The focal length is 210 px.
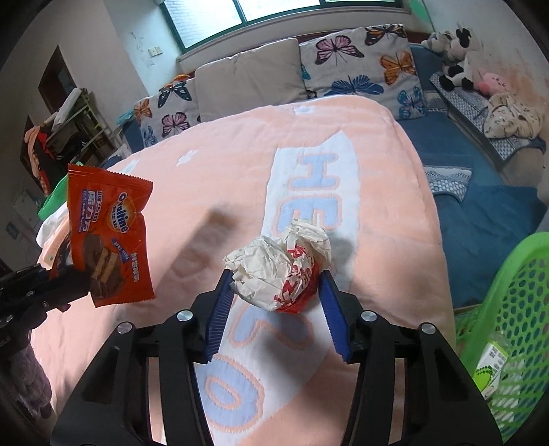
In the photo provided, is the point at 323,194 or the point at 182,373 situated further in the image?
the point at 323,194

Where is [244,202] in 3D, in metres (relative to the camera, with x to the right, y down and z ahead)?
(-0.032, -0.019, 0.209)

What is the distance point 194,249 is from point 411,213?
7.56 inches

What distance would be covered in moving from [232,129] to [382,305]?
347 millimetres

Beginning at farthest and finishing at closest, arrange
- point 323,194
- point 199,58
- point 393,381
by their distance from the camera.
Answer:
point 199,58 > point 323,194 > point 393,381

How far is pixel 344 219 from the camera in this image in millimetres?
160

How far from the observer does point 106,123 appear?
1315 millimetres

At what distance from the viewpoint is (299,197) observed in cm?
19.1

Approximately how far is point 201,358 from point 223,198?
0.593 ft

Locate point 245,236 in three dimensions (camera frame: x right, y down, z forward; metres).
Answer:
(-0.027, 0.013, 0.179)

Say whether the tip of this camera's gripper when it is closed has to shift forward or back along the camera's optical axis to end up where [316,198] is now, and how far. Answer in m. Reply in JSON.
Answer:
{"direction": "forward", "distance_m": 0.055}

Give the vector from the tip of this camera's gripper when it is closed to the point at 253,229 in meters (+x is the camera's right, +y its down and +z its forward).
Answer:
(-0.021, -0.029, 0.053)

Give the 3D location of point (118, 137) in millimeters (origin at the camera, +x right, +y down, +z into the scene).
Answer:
(-1365, -727, 1343)

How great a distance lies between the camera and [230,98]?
89.1 cm

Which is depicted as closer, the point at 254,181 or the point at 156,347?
the point at 156,347

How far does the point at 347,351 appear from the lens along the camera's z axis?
0.063 meters

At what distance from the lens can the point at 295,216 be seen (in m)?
0.177

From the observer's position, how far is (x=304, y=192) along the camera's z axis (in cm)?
19.2

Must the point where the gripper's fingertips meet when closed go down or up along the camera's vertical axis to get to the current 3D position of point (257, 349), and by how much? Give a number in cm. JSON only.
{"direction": "down", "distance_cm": 4.5}

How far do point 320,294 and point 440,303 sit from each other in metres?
0.081

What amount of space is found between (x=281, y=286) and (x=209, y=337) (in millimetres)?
43

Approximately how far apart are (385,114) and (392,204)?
0.600 ft

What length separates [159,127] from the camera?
102.3cm

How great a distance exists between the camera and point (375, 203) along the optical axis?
159 millimetres

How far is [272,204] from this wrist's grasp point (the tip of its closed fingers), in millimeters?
84

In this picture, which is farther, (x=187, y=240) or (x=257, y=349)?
(x=187, y=240)

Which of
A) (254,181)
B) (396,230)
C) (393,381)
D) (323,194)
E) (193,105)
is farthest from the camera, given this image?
(193,105)
